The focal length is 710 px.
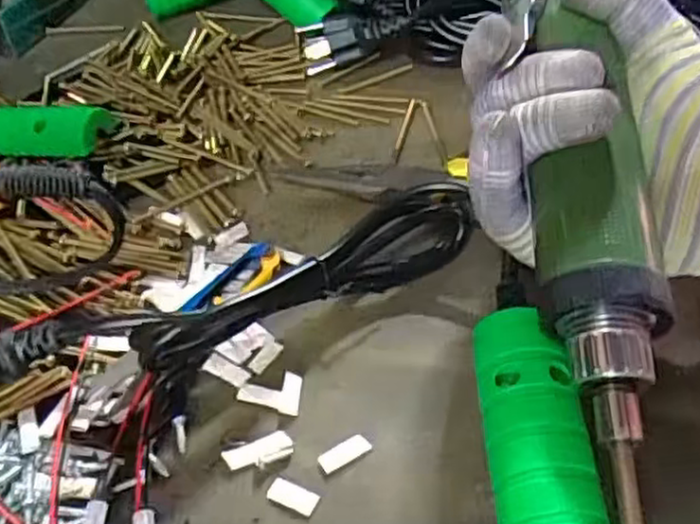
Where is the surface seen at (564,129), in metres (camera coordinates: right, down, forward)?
(0.072, -0.045, 0.232)

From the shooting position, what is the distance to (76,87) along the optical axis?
0.432 meters

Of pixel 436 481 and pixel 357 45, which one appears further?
pixel 357 45

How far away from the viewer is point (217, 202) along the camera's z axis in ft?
1.231

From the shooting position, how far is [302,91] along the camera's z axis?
441mm

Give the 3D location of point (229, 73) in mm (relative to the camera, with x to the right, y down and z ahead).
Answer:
(-76, -120, 443)

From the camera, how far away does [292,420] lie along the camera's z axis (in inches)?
11.47

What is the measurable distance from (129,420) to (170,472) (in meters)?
0.027

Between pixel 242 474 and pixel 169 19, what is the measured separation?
36.4cm

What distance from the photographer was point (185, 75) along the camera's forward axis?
1.464ft

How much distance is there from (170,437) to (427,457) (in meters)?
0.099

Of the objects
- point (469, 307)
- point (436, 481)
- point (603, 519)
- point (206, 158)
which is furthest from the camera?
point (206, 158)

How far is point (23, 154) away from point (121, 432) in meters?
0.173

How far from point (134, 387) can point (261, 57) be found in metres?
0.249

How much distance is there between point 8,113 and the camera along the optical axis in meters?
0.380

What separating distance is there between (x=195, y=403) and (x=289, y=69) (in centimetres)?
24.0

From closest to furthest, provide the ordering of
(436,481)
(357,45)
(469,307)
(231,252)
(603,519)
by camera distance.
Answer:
(603,519) → (436,481) → (469,307) → (231,252) → (357,45)

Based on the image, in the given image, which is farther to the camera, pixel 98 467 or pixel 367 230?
pixel 367 230

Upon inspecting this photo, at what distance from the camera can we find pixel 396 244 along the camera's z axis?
1.077 ft

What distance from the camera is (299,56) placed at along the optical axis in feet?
1.498

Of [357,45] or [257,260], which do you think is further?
[357,45]

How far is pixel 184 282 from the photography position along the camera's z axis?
34.1cm

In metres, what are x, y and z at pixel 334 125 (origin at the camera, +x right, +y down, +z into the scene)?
(-0.009, -0.082, 0.418)
